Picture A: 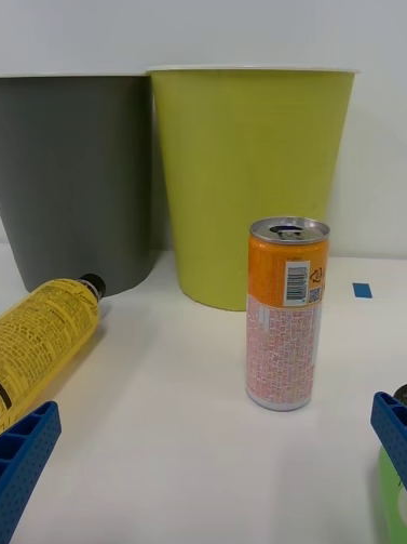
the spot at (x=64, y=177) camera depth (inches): 16.0
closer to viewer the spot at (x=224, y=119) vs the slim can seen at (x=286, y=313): slim can seen at (x=286, y=313)
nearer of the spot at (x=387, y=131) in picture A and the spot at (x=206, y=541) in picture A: spot at (x=206, y=541) in picture A
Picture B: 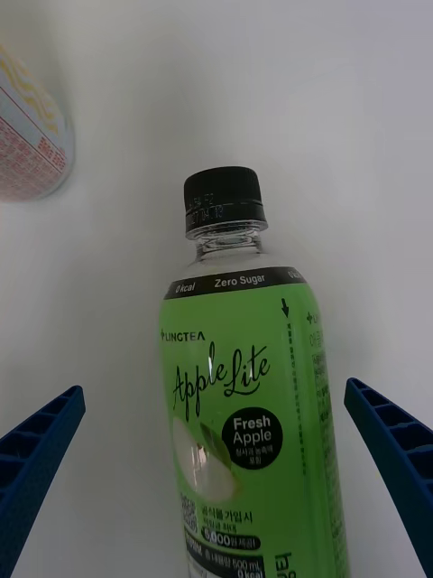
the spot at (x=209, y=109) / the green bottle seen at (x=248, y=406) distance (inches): 5.5
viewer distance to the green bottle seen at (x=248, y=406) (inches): 4.3
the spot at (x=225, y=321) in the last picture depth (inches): 4.4
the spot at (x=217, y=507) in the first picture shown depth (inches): 9.3
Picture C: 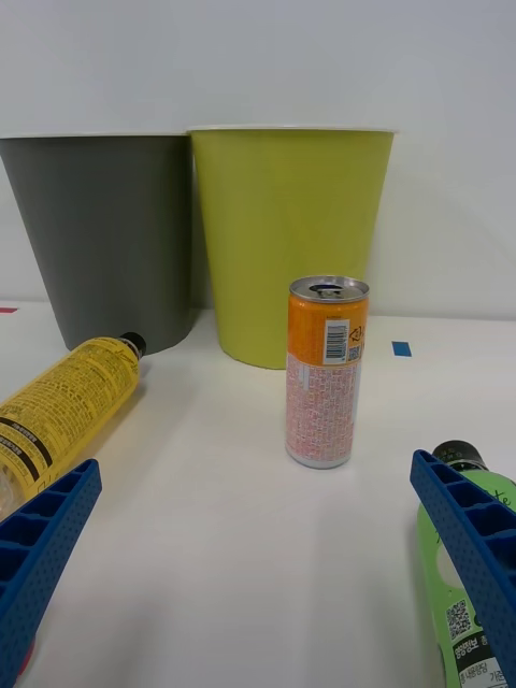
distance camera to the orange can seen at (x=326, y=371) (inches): 10.7
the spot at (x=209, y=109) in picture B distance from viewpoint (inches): 6.8
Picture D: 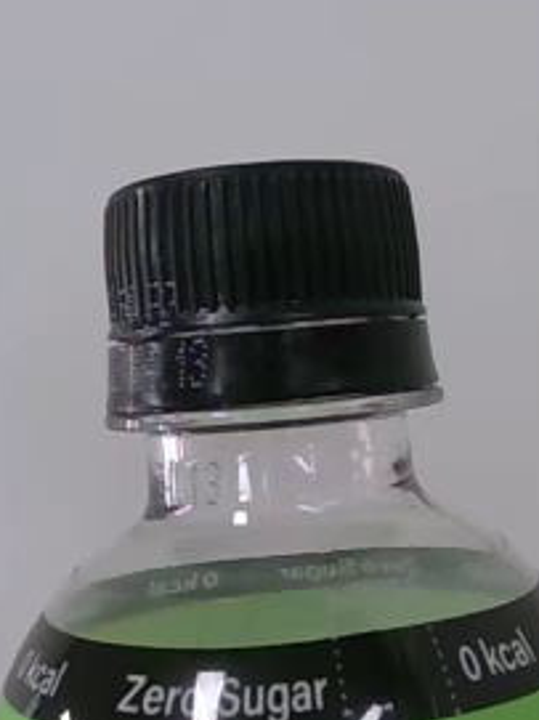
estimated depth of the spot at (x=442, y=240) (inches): 15.3
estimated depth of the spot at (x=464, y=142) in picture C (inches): 18.9
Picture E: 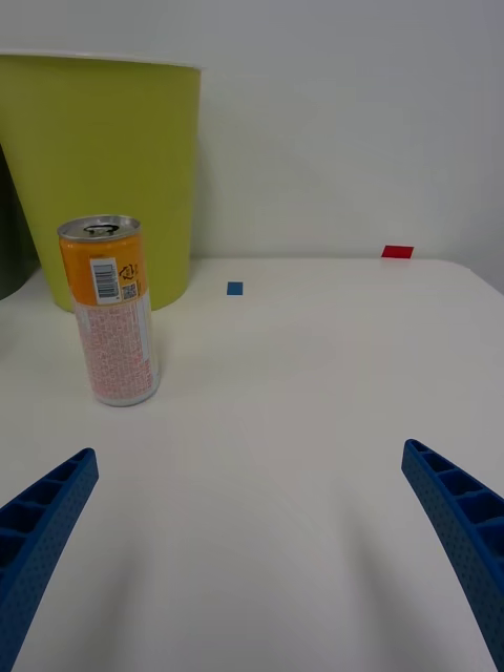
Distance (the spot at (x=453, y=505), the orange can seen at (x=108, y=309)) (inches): 8.9
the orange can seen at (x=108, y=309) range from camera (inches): 10.6
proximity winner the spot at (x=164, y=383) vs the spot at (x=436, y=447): spot at (x=436, y=447)
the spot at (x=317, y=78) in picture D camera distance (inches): 15.2
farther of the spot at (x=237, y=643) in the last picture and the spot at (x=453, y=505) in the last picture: spot at (x=237, y=643) in the last picture
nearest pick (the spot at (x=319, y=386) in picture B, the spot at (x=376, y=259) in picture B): spot at (x=319, y=386) in picture B
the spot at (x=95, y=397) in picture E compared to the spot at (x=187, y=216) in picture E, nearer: spot at (x=95, y=397) in picture E
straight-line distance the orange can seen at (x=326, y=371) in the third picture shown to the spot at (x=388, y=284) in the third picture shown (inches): 13.6
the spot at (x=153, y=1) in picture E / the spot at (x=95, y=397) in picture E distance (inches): 16.6
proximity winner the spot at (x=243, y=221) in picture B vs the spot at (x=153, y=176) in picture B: spot at (x=243, y=221) in picture B
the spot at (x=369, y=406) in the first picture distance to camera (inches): 12.1
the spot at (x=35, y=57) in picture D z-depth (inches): 16.8
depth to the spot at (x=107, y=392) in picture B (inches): 6.6
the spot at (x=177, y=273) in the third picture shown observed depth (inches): 18.6
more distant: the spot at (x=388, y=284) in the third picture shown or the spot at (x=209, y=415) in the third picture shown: spot at (x=388, y=284) in the third picture shown
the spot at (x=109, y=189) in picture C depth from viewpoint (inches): 14.8
